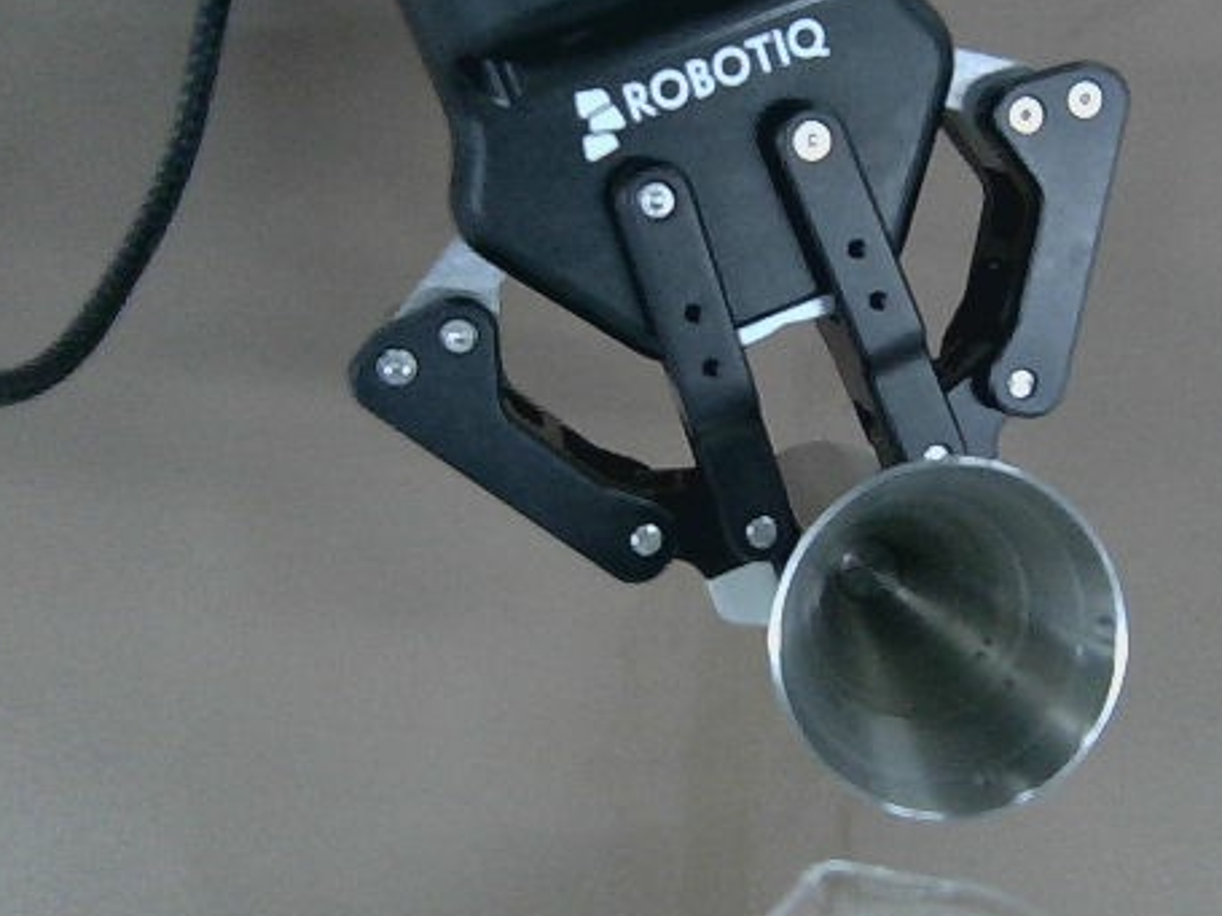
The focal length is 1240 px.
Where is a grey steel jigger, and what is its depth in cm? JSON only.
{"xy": [952, 619], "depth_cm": 19.2}
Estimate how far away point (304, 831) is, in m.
0.350
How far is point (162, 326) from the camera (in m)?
0.371
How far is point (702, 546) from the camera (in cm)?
19.8
